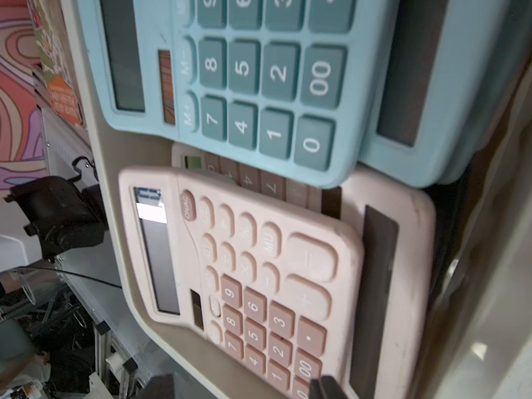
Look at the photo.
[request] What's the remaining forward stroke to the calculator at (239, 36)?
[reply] 3 in.
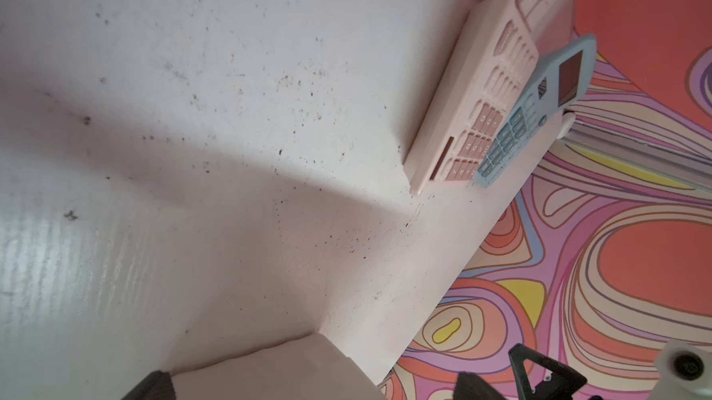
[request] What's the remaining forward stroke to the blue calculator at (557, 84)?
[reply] 10 in.
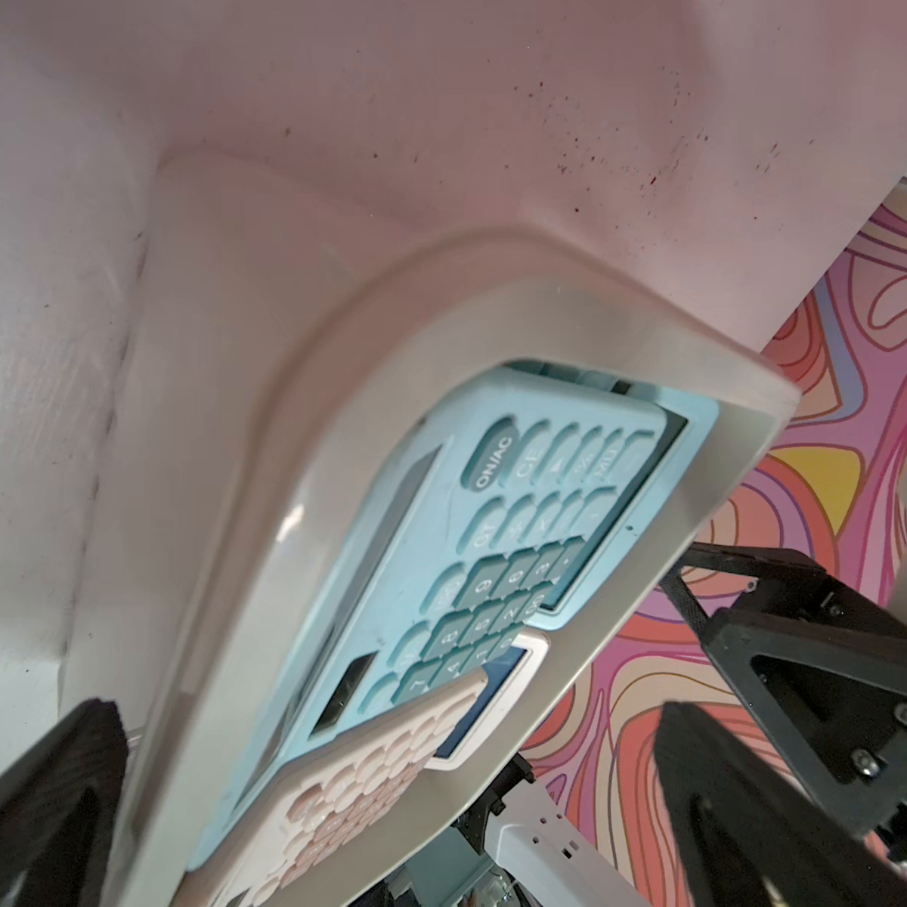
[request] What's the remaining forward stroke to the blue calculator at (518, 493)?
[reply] 2 in.
